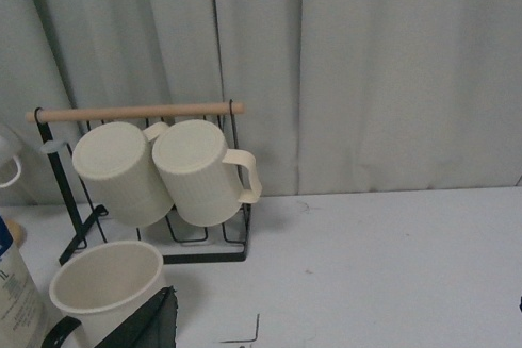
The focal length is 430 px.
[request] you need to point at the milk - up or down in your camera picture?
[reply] down
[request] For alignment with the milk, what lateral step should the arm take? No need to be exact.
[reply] 25 cm to the left
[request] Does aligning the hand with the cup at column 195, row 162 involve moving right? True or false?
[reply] false
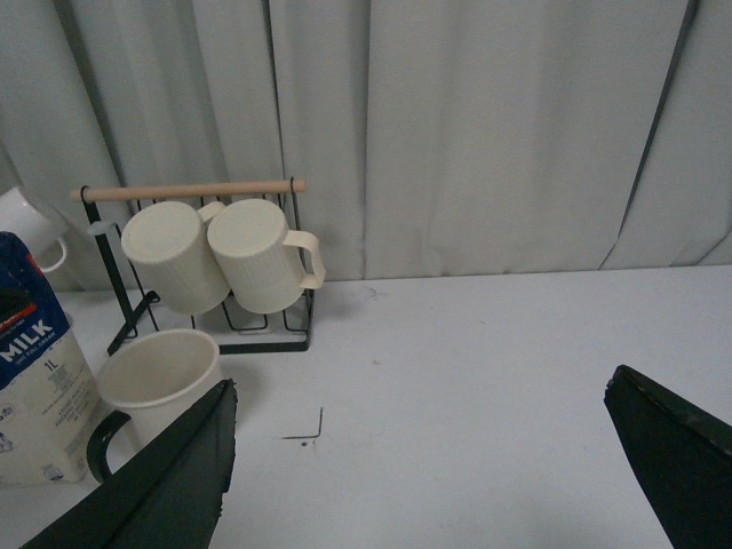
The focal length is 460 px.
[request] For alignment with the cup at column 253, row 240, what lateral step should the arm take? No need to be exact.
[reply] 11 cm to the left
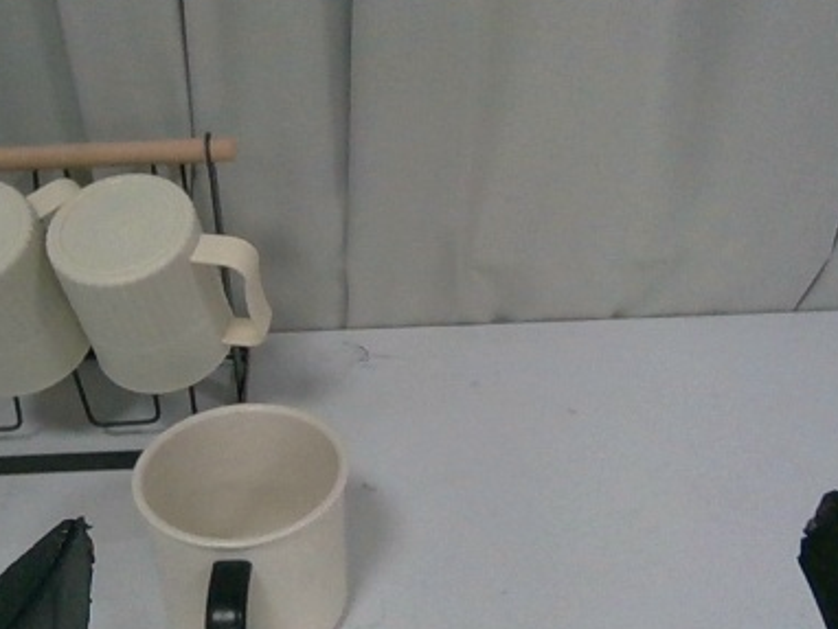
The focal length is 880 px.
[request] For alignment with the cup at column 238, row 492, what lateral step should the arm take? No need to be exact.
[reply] 6 cm to the left
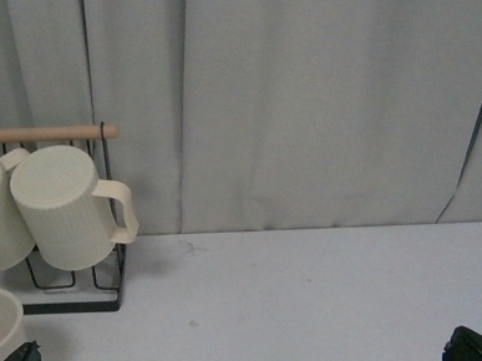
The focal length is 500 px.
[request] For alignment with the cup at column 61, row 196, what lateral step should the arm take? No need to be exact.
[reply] 11 cm to the left
